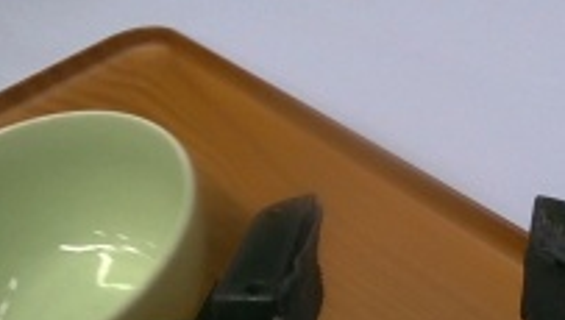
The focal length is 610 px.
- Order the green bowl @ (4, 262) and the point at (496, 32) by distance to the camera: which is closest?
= green bowl @ (4, 262)
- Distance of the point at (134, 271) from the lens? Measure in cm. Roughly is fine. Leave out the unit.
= 27
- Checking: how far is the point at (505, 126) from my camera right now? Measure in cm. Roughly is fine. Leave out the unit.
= 30
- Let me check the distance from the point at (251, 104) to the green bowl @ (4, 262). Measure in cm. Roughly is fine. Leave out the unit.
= 15
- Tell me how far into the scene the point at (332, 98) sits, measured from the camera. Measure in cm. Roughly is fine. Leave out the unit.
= 34
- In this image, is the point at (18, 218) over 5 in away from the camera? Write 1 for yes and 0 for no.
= 1
